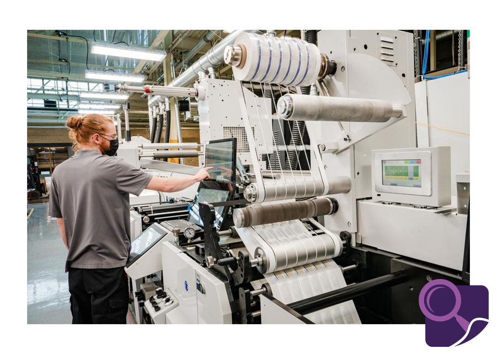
The large cylinder roller at x=335, y=109 and the metal rod at x=347, y=293: distance? Roughly is fine.
79 cm
What depth would a depth sensor at the camera report for the large cylinder roller at x=335, y=109? Roughly is fine.
164 cm
How far does the camera sit from the white machine housing at x=364, y=81? Roughly is fine.
201 cm
Which is nearer in depth, the metal rod at x=347, y=293 or the spot at x=351, y=161?
the metal rod at x=347, y=293
